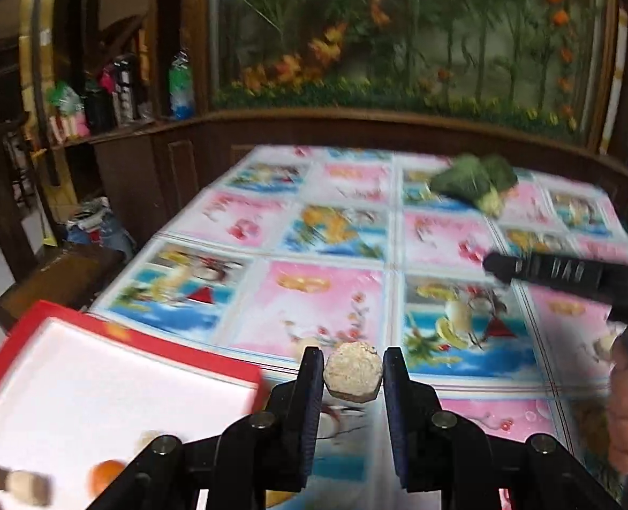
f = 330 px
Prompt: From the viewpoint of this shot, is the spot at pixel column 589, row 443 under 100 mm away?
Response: No.

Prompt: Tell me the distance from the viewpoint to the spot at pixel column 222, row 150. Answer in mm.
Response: I'd say 1425 mm.

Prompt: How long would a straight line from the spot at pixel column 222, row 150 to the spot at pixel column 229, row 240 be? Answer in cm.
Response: 116.2 cm or so.

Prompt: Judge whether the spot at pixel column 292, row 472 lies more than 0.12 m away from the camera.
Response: No.

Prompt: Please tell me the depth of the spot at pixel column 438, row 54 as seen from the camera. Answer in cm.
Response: The camera is 111.7 cm from the spot at pixel column 438, row 54.

